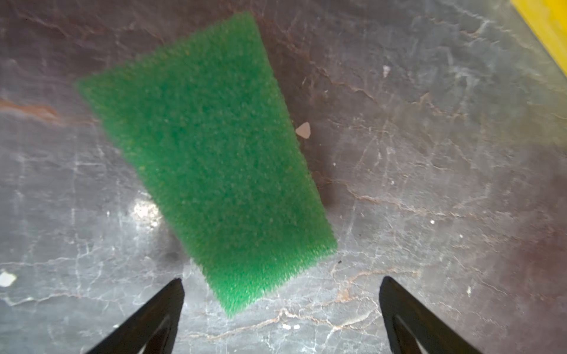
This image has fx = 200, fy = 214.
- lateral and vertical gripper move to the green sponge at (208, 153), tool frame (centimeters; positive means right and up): -3.1, 5.8
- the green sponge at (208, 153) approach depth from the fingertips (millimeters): 16
